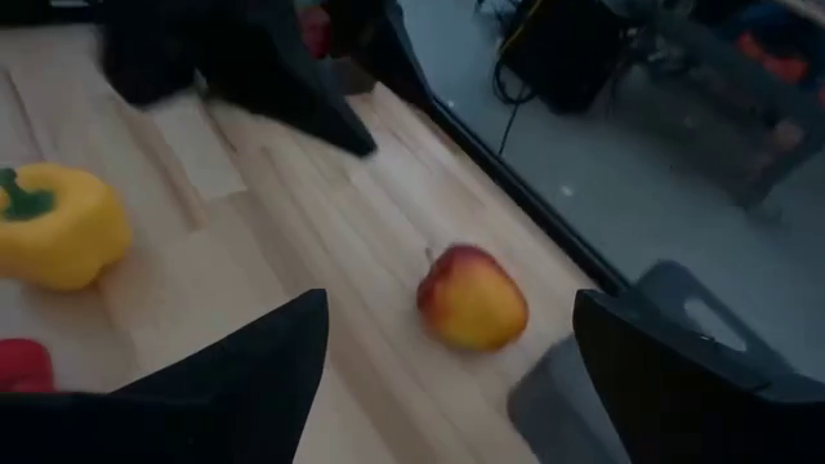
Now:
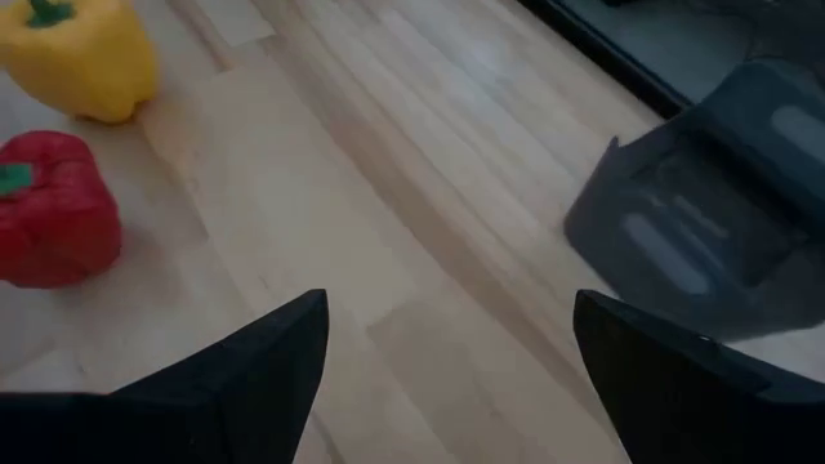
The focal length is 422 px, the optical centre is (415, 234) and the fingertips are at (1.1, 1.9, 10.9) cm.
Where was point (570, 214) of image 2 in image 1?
[514, 391]
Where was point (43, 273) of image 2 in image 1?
out of view
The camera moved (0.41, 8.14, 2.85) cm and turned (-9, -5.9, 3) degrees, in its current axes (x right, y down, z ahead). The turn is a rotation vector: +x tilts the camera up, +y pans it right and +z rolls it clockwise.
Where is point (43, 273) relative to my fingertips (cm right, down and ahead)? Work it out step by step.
Same point in image 1: out of view, so can't triangulate
Depth ≈ 20.7 cm
Right of the camera ≈ -18.6 cm
Down from the camera ≈ 2.0 cm
Offset = (right, down, depth) − fingertips = (-18.6, 2.0, 20.7) − (1.1, 1.9, 10.9) = (-19.7, 0.1, 9.8) cm
Between the fingers? no
